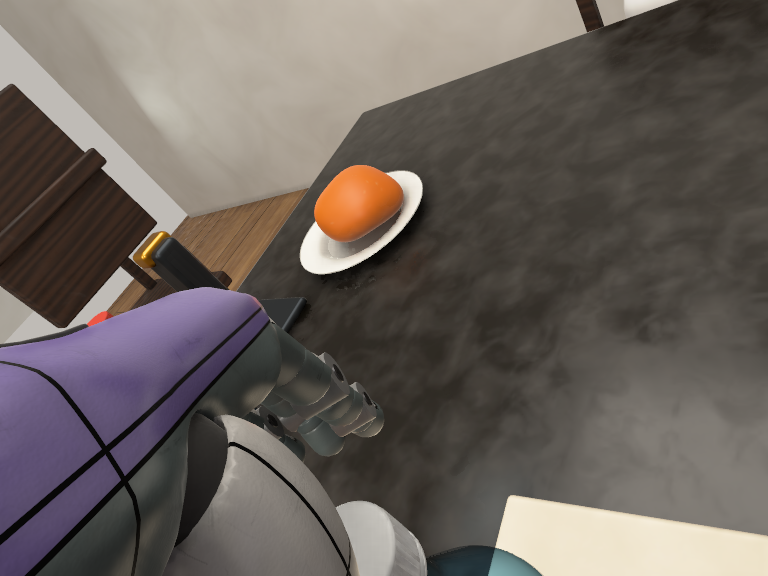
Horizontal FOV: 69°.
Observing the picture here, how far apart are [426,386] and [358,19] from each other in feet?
6.768

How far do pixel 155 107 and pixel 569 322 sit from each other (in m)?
3.277

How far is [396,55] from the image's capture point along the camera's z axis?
2.287 meters

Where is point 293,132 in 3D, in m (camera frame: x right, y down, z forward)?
(-0.470, -0.808, 2.900)

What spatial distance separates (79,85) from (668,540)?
3.876 m

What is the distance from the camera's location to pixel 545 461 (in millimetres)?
417

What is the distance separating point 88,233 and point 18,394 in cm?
153.0

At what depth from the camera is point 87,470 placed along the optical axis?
6.2 cm

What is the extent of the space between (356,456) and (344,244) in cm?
36.1

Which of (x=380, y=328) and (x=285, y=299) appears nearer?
(x=380, y=328)

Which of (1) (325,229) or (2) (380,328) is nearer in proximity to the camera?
(2) (380,328)

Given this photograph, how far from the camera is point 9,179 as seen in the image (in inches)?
50.67

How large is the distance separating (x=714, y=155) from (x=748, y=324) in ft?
0.686

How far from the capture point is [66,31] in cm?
301.8

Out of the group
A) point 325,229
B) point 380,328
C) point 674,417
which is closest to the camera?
point 674,417

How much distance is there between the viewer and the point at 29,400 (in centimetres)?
6.3

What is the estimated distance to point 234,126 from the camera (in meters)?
3.057

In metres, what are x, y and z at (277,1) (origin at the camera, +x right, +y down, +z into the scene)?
(-0.443, -1.191, 2.321)

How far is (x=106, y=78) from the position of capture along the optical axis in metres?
3.193

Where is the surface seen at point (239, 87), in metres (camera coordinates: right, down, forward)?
(-0.726, -1.008, 2.806)

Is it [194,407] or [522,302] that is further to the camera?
[522,302]

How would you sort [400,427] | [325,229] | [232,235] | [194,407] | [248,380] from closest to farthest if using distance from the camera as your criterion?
[194,407] → [248,380] → [400,427] → [325,229] → [232,235]

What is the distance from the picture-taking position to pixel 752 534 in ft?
0.978
